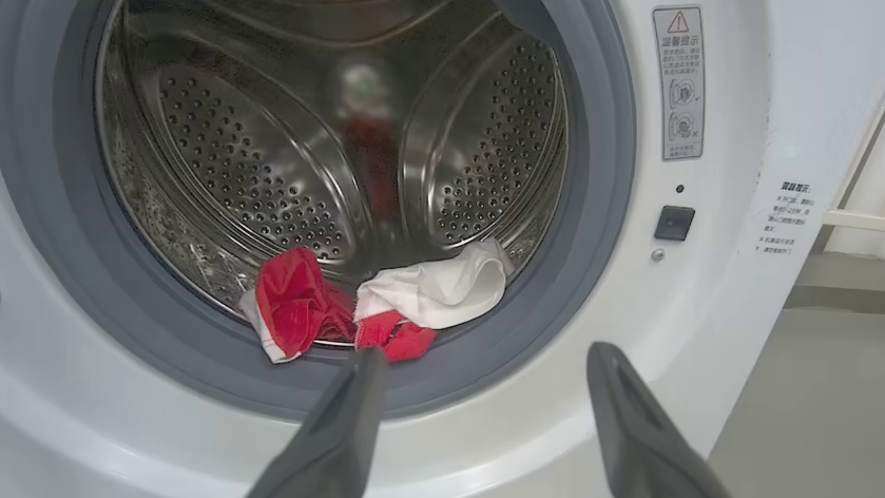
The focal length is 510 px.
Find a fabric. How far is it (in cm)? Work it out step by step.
Pixel: (440, 294)
Endpoints: (423, 263), (443, 327)
Apparent span = sqrt((443 - 423)^2 + (327 - 263)^2) = 67 px
Actual span ≈ 5.3 cm
Distance from the camera = focal length * actual span / apparent span = 510 * 5.3 / 67 = 40.3 cm
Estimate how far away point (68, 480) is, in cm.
31.7
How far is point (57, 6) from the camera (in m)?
0.21
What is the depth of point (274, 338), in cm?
35.4
